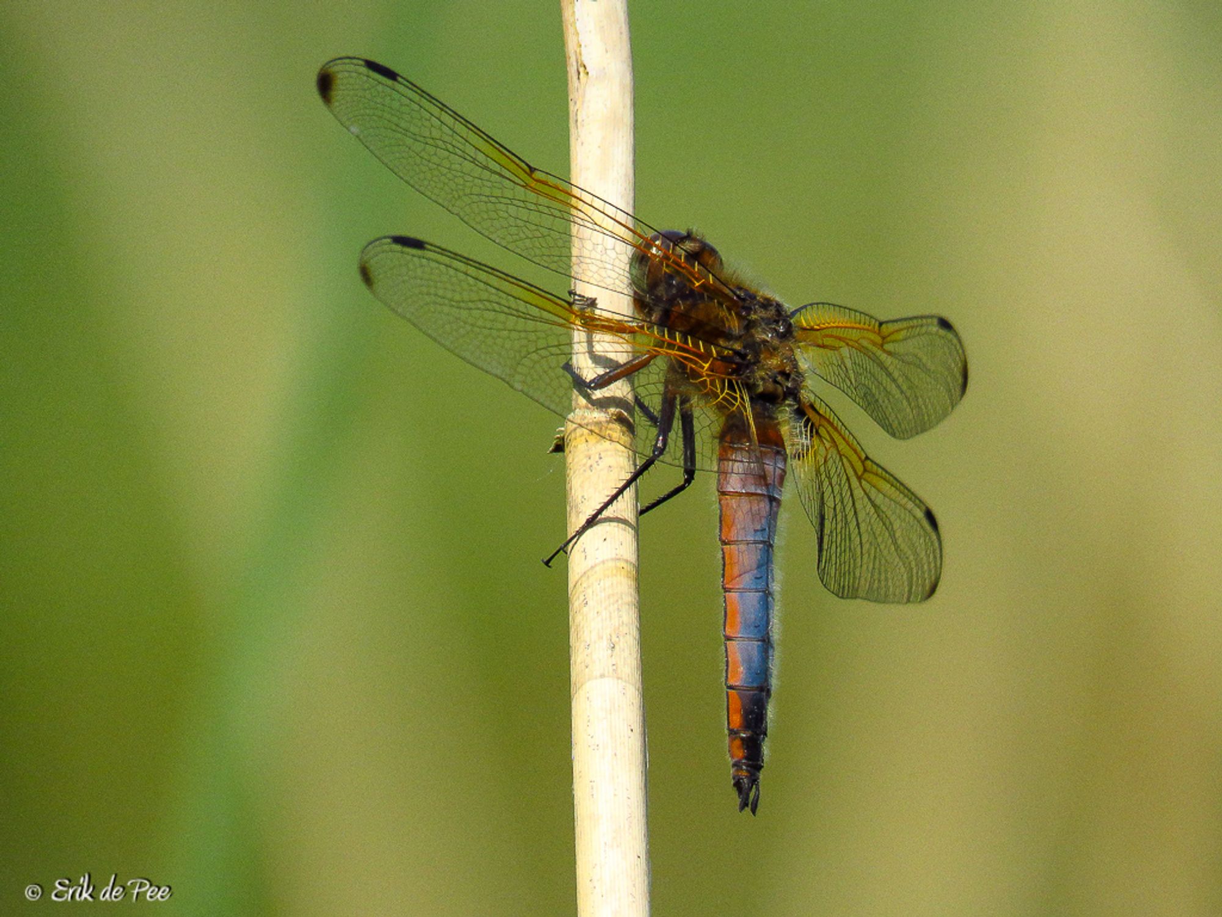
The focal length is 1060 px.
**Question:** Give me the depth of the dragonfly. (Unit: cm) A rough figure will do. Just the number.
**Answer:** 7

